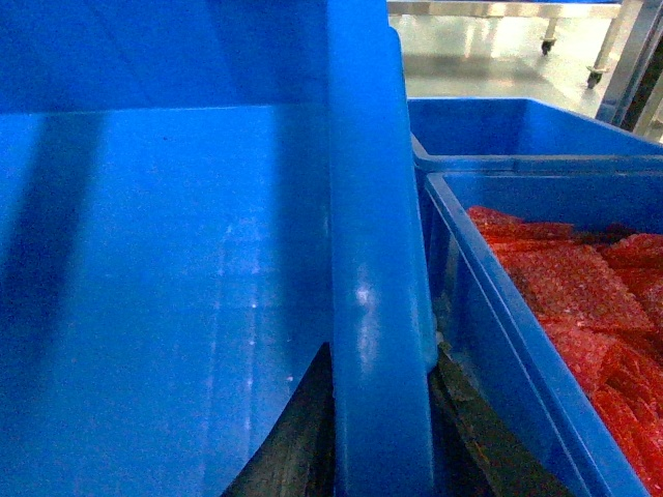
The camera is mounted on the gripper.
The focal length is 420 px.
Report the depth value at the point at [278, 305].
23.8 centimeters from the camera.
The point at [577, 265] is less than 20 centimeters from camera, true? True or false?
false
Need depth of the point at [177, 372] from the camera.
Close to 22.2 centimeters.
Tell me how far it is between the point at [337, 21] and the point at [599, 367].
Somewhere around 32.1 centimeters.
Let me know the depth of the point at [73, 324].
About 23.6 centimeters.
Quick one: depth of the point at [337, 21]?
Close to 10.6 centimeters.
